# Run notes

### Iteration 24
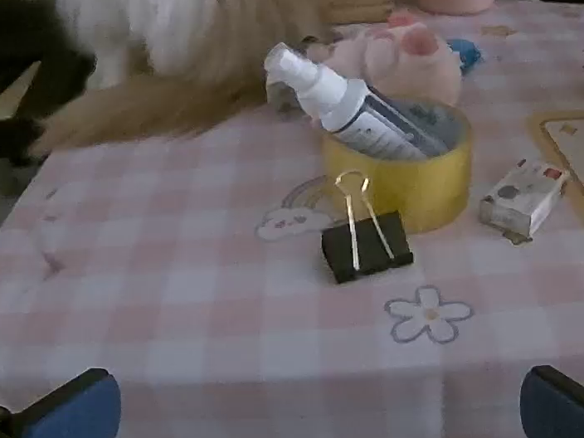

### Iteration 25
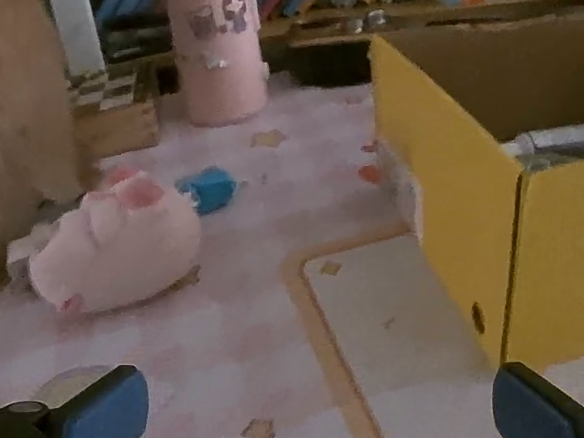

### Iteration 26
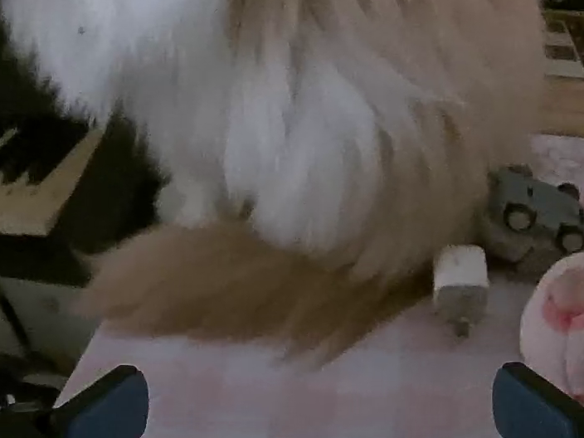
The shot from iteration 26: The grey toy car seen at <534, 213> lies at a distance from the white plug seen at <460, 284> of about 5cm.
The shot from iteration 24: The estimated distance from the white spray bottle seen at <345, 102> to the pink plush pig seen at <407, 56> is 7cm.
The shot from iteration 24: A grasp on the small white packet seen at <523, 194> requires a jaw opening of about 3cm.
